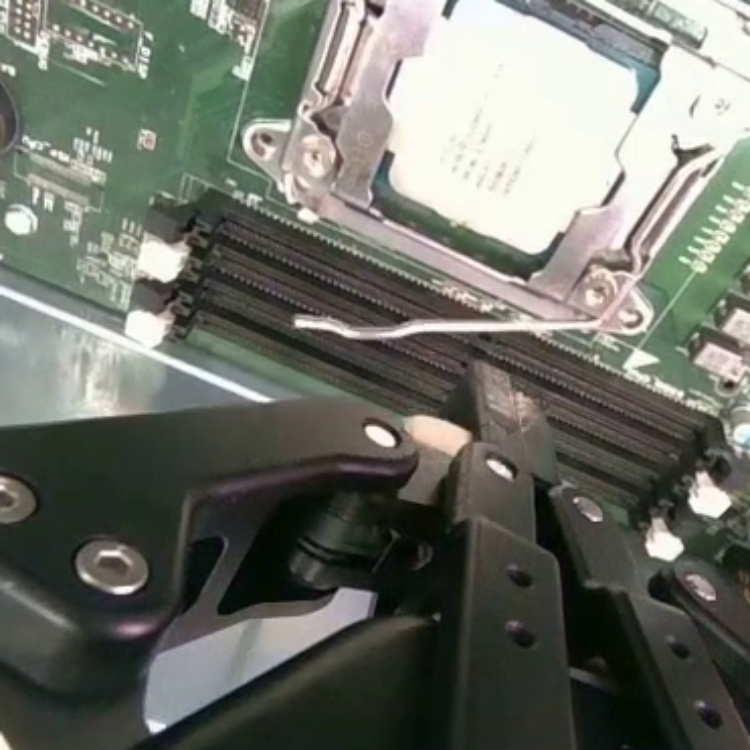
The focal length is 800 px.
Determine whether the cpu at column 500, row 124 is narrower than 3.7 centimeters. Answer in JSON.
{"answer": false}
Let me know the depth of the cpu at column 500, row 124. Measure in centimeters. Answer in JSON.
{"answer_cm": 16.2}
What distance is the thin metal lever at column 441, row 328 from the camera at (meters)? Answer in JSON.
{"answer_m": 0.203}
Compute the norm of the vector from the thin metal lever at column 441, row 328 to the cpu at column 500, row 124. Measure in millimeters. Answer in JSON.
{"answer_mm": 55}
